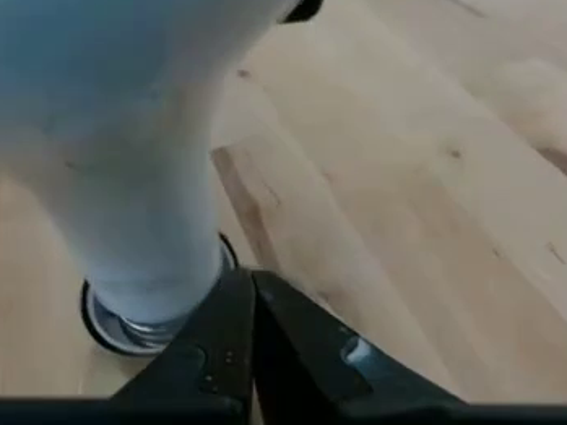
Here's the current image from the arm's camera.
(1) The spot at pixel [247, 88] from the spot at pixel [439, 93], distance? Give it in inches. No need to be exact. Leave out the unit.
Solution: 4
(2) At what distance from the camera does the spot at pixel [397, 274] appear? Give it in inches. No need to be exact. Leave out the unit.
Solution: 8
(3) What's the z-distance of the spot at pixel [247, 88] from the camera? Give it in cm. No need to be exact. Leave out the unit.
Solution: 31
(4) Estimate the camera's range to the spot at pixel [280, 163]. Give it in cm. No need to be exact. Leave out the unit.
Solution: 26
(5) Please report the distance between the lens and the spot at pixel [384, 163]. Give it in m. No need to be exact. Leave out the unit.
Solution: 0.25
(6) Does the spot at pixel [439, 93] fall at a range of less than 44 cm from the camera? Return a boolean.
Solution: True
